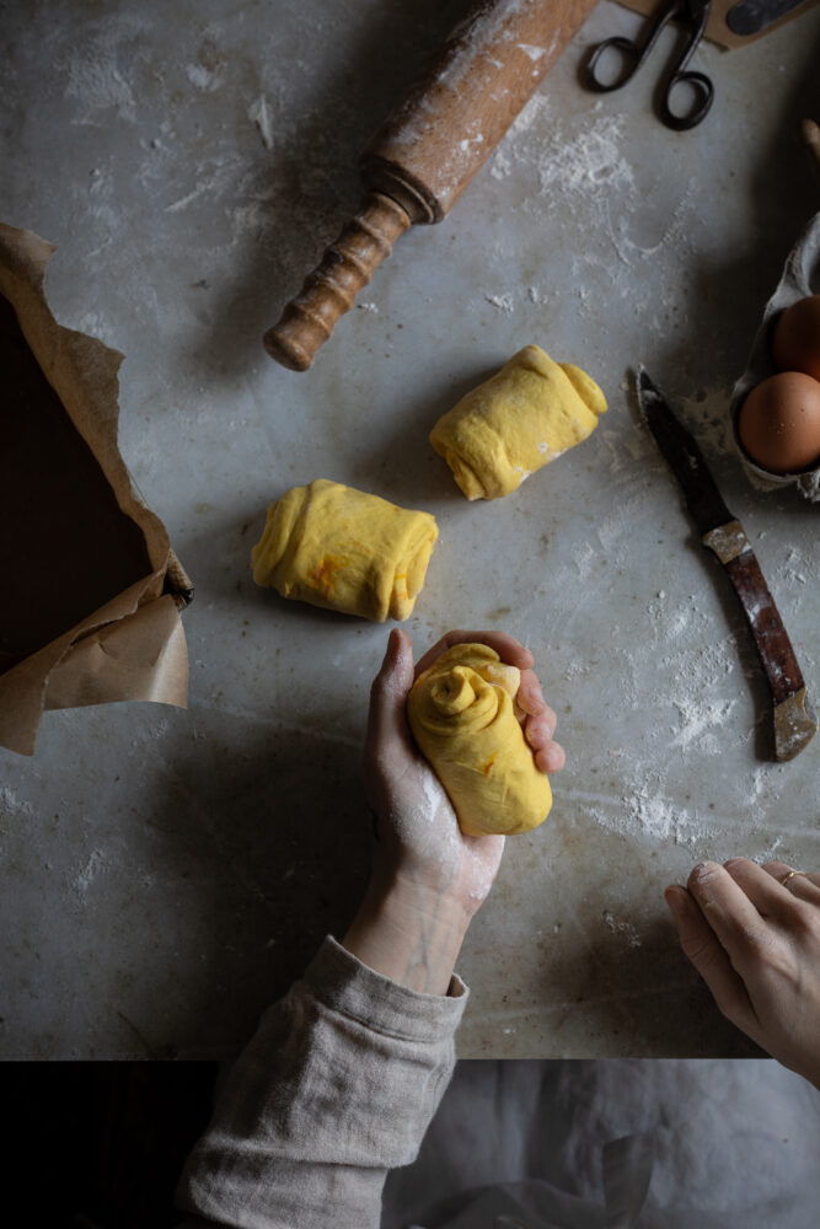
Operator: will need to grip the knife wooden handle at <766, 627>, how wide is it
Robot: 16 mm
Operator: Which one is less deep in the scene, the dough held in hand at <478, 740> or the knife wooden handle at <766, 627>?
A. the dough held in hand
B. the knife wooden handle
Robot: A. the dough held in hand
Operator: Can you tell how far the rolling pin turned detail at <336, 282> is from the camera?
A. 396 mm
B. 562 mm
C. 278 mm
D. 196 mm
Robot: B. 562 mm
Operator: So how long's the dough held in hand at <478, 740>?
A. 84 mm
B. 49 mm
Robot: A. 84 mm
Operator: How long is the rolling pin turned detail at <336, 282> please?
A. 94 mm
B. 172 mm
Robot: A. 94 mm
